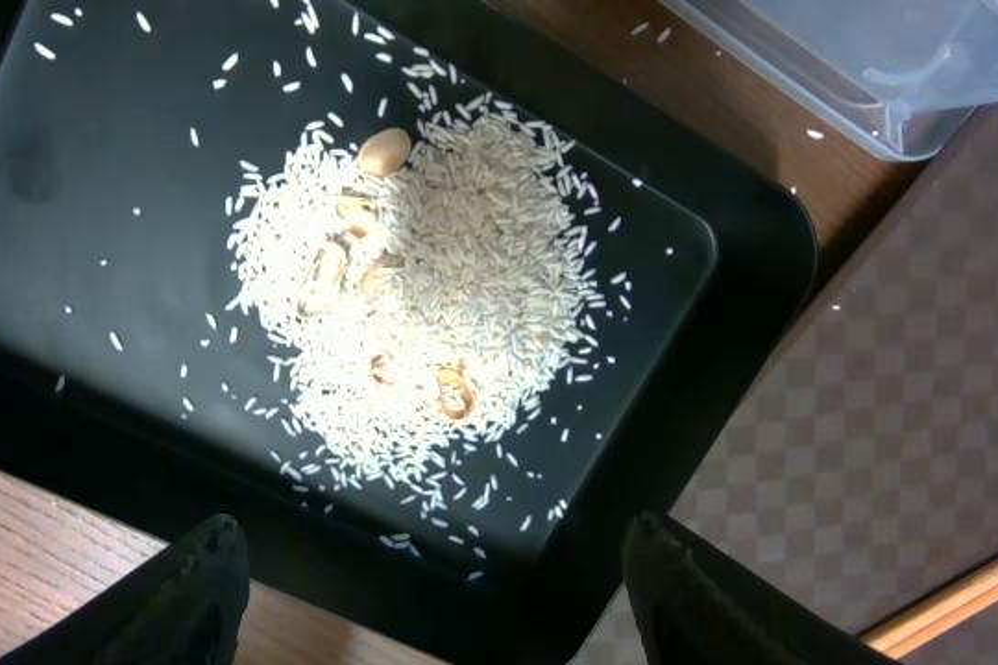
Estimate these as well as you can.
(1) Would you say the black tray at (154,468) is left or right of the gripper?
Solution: Left.
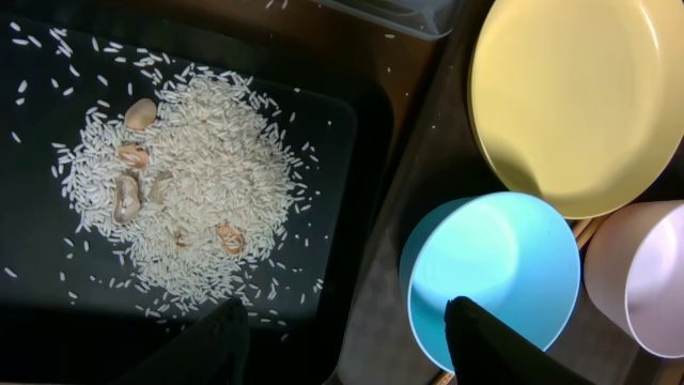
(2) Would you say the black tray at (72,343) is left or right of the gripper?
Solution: Left.
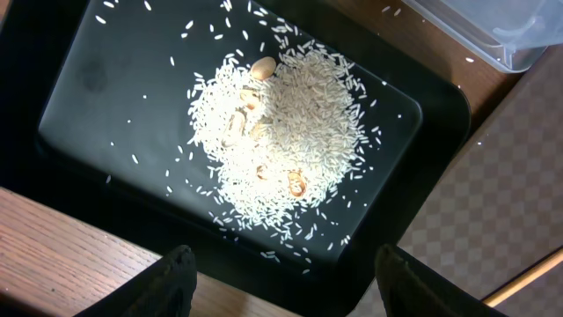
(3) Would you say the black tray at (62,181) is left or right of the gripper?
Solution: Left.
